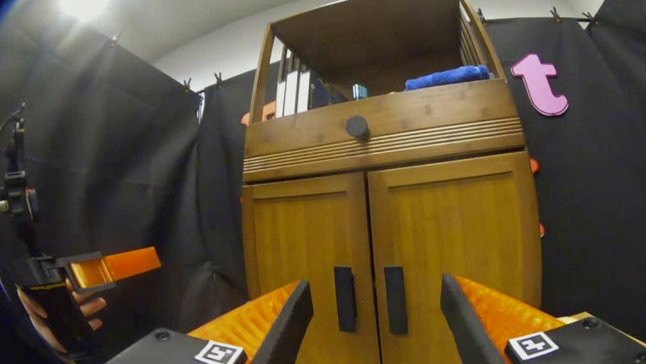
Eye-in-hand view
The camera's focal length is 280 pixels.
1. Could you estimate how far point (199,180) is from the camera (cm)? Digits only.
131.3
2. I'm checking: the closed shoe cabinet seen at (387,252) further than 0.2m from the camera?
Yep
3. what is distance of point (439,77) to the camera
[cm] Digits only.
51.4
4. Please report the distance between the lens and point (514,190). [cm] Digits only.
36.7
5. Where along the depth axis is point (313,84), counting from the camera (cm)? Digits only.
72.8
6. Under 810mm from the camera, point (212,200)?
Nope
